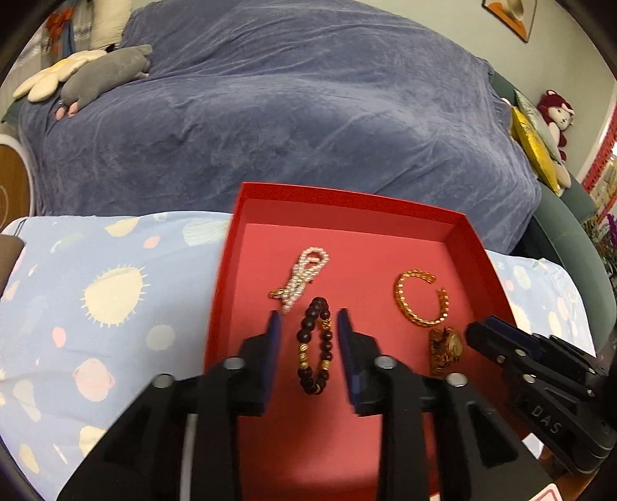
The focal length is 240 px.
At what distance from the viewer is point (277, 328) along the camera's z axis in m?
0.106

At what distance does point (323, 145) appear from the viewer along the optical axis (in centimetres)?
55.4

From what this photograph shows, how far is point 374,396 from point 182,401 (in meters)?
0.066

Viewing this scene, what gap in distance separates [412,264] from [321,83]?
70.5cm

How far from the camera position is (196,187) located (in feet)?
1.950

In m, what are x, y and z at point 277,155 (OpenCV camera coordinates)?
(-0.083, -0.261, 0.561)

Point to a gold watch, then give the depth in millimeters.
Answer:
[445,348], 159 millimeters

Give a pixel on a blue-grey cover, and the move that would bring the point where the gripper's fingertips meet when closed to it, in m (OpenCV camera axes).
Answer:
(289, 108), offset (-0.050, -0.409, 0.376)

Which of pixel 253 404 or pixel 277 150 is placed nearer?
pixel 253 404

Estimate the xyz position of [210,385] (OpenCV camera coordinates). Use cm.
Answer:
(-3.2, 4.0, 6.4)

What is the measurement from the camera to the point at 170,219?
0.209 metres

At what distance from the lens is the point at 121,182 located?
534mm

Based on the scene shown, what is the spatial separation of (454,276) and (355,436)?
0.193 m

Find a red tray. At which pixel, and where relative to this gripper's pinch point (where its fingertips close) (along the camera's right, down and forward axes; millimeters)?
(478, 246), offset (174, -47, 72)

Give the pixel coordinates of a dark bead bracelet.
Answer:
[314, 351]

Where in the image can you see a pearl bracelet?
(304, 276)

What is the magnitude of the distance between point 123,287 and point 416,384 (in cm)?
21.4

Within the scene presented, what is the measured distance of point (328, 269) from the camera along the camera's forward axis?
20.9cm

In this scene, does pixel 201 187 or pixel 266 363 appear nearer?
pixel 266 363

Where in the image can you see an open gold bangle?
[420, 296]

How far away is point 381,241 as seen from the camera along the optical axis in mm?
240

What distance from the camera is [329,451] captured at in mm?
120

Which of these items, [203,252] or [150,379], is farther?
[203,252]
